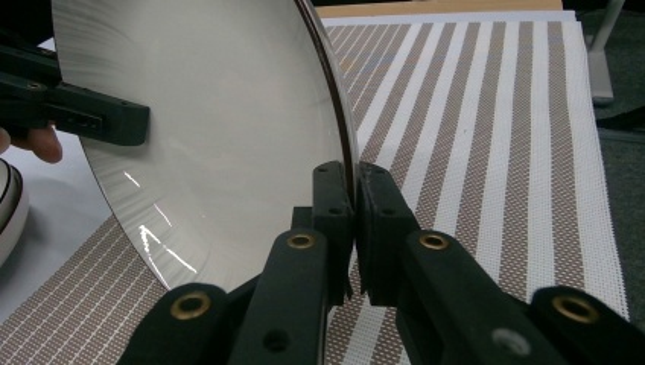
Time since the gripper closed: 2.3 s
- How far is point (607, 61) beyond point (370, 82) as seen from the camera? Answer in a sentence.
- I'd say 1.016 m.
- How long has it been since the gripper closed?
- It has been 2.3 seconds since the gripper closed.
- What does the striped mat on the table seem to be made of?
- It seems to be made of a woven fabric or plastic mesh.
- The plate at pixel (212, 137) — depth? Answer in a sentence.
- It's roughly 0.165 m from the lens.
- What's the range from the camera to point (347, 146)? Tell me briefly.
- Estimated at 0.092 m.
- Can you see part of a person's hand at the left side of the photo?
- Yes, some fingers are visible at the left edge.
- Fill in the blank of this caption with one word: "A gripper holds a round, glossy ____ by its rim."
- Plate
- how far the plate at pixel (212, 137) from point (607, 61)
Tell me briefly.
- About 1.706 m, straight-line.
